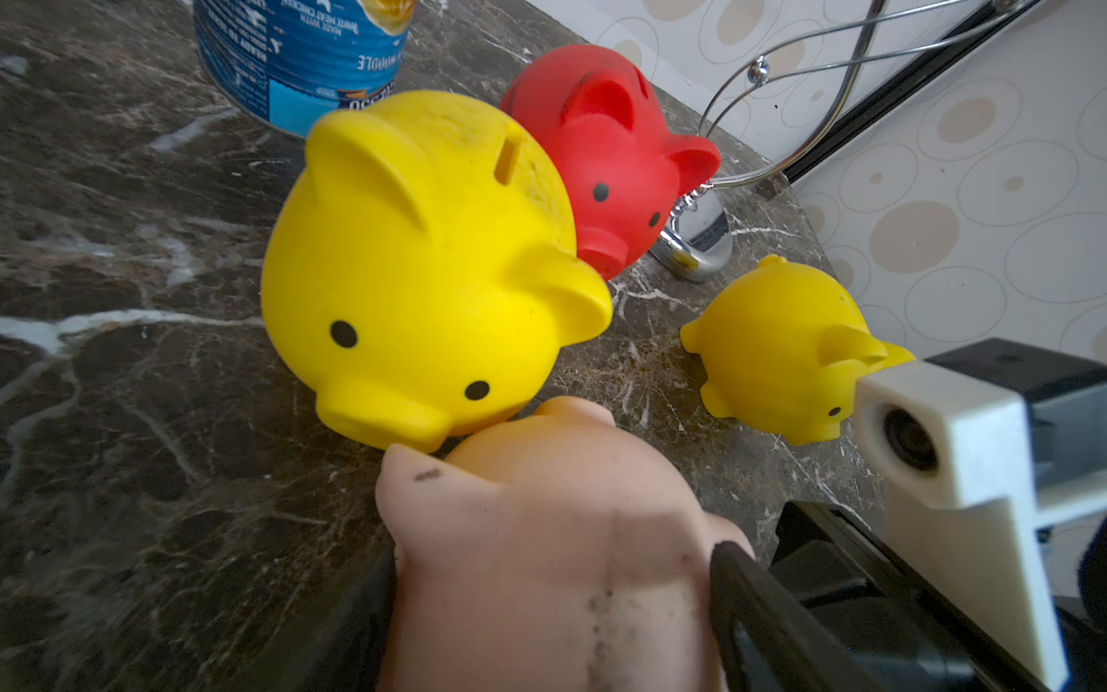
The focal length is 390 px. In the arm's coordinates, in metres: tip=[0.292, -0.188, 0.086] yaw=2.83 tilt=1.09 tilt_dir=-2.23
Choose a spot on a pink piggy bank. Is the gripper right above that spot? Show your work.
Pink piggy bank: at (552, 508)
Where the gripper would land: (549, 564)
Offset right in the picture ≈ -0.006 m
Offset up in the picture ≈ 0.011 m
Picture right, in the arm's axes = (cos(yaw), sin(yaw)) = (cos(2.83), sin(2.83)) = (-0.952, 0.307)
Picture up, in the arm's axes = (-sin(yaw), cos(yaw)) = (-0.307, -0.952)
Move = offset right × picture right + offset up × picture up = -0.006 × (-0.952, 0.307) + 0.011 × (-0.307, -0.952) = (0.002, -0.012) m
New position = tip + move = (0.292, -0.188) + (0.002, -0.012) = (0.294, -0.200) m
Distance to move = √(0.002² + (-0.012)²) = 0.012 m
Lined up (within 0.02 m)? 0.012 < 0.02, so yes
